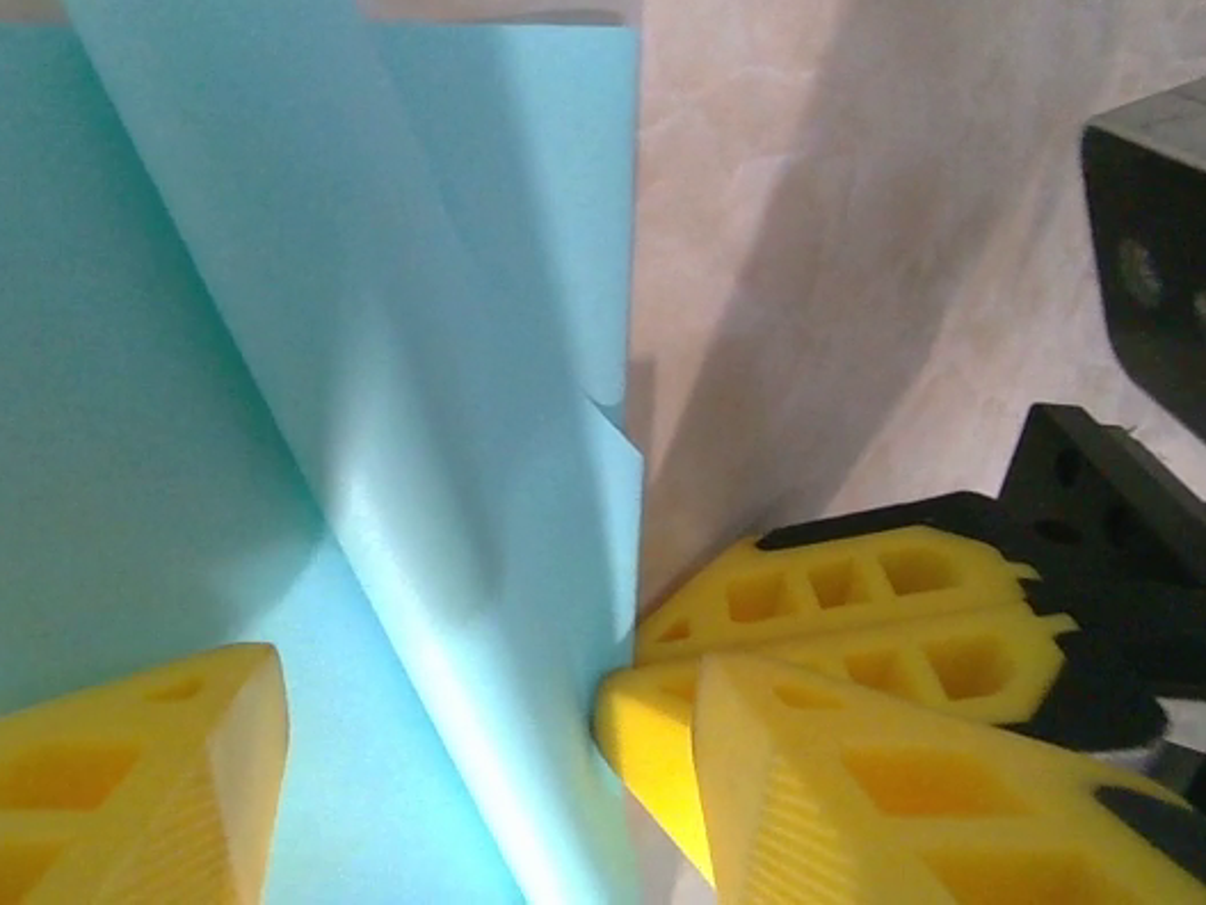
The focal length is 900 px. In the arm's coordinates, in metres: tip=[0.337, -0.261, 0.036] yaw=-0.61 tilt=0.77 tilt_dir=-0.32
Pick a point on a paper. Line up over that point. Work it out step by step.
Paper: at (476, 487)
Where the gripper would land: (413, 642)
Gap right in the image ≈ 0.011 m
Gap up in the image ≈ 0.016 m
Image right, in the arm's axes = (cos(yaw), sin(yaw)) = (cos(-0.61), sin(-0.61)) = (0.820, -0.573)
Image up, in the arm's axes = (-sin(yaw), cos(yaw)) = (0.573, 0.820)
Move = gap right · image right + gap up · image up = 0.011 · (0.820, -0.573) + 0.016 · (0.573, 0.820) = (0.018, 0.007) m
Goal = tip + move = (0.337, -0.261) + (0.018, 0.007) = (0.355, -0.254) m
Length of the move = √(0.018² + 0.007²) = 0.019 m
Lined up to begin with (within 0.02 m)? 0.019 < 0.02, so yes
